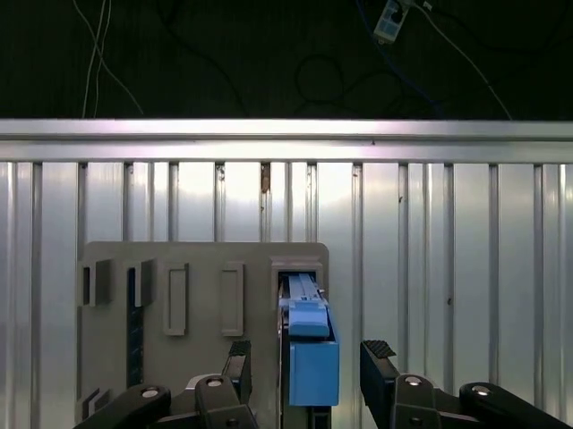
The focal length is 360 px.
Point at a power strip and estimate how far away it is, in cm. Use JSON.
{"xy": [392, 17], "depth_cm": 112.7}
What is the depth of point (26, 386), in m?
0.305
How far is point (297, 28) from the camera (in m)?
1.131
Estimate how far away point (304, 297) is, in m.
0.182
